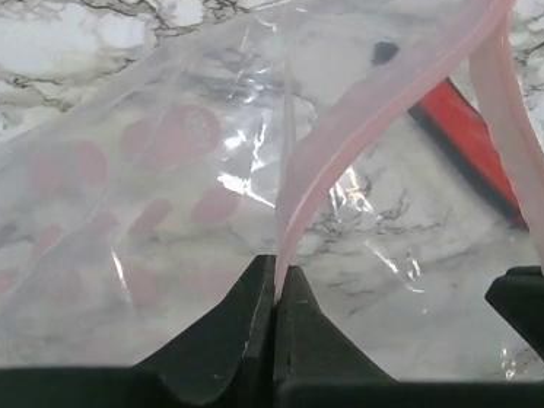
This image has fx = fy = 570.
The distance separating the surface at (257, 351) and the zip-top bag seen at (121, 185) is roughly 302 millimeters.
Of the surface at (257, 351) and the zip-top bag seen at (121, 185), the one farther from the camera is the zip-top bag seen at (121, 185).
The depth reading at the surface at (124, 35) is 383 millimeters.
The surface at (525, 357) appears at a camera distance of 357 millimeters.
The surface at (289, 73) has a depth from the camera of 379 millimeters.
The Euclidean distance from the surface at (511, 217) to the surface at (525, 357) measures 91 millimeters.
